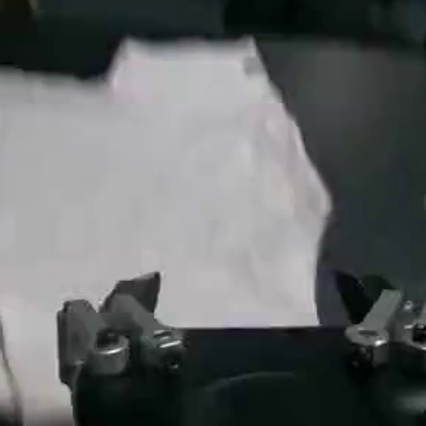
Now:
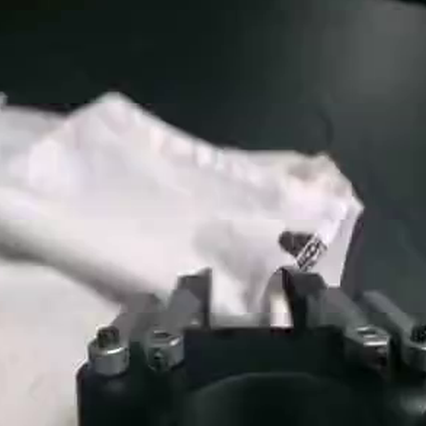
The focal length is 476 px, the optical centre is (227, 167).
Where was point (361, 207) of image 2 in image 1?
[328, 202]
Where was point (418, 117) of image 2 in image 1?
[363, 133]
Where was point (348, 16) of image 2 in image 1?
[300, 61]
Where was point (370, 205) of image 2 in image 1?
[334, 201]
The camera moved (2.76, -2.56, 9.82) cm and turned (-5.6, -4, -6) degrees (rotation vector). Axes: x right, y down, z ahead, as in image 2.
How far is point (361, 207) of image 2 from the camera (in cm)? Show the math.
Same point in image 1: (328, 202)
Lens distortion: small
Corrected for the turn = (328, 202) rotated by (5.6, 4, 6) degrees = (361, 168)
Parallax in y = 168 − 207 = -39 px
Pixels from centre = 168 − 167 = 1 px
Depth = (focal length × move down − pixels from centre × move ahead) / parallax = (476 × (-2.56) − 1 × 9.82) / (-39) = (-1218.56 − 9.82) / (-39) = -1228.38 / (-39) = 31.5 cm
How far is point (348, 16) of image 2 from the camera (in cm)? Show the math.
Same point in image 1: (300, 61)
Lens distortion: small
Corrected for the turn = (300, 61) rotated by (5.6, 4, 6) degrees = (351, 20)
Parallax in y = 20 − 16 = 4 px, too small to triangulate
Depth ≈ 52.4 cm
